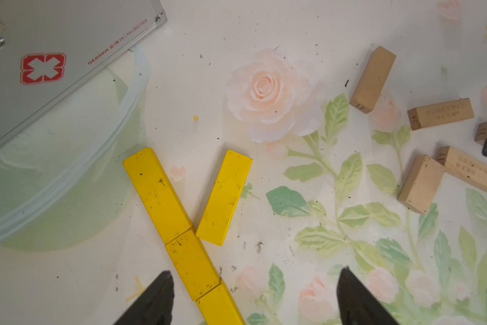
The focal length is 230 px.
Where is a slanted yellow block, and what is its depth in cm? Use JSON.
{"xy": [172, 222], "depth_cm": 23.4}
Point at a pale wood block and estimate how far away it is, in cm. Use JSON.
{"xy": [381, 62], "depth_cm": 28.4}
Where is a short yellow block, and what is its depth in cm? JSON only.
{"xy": [188, 255], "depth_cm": 23.2}
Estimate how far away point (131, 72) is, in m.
0.265
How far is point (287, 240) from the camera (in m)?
0.259
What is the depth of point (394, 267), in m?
0.268
